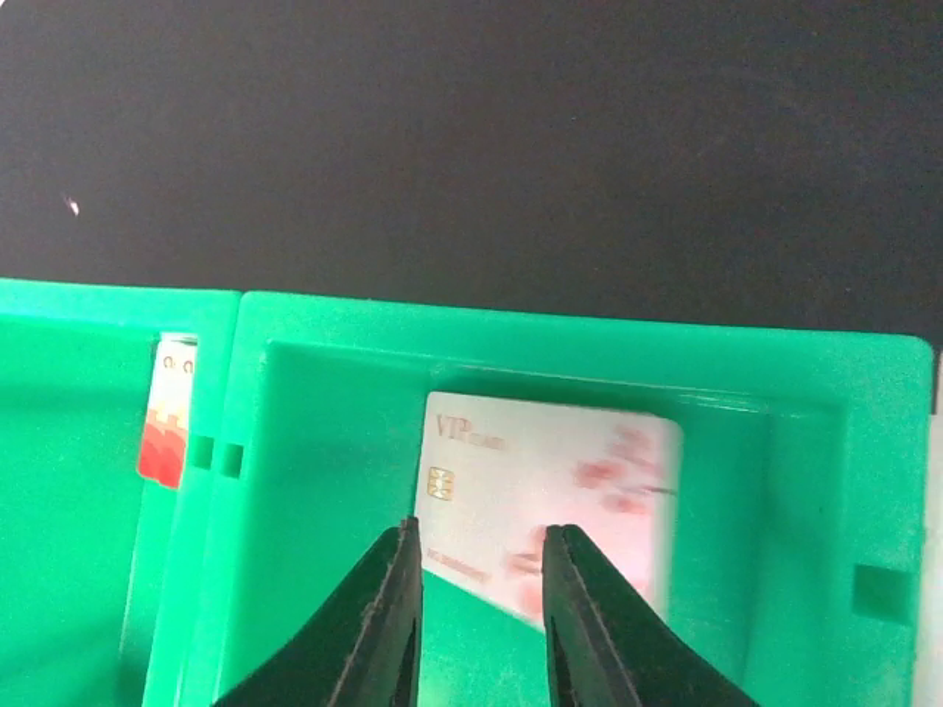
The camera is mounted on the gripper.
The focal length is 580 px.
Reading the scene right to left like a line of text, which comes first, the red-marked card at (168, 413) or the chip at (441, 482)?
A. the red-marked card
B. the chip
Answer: B
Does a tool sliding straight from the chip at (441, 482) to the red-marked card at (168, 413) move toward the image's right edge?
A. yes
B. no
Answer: B
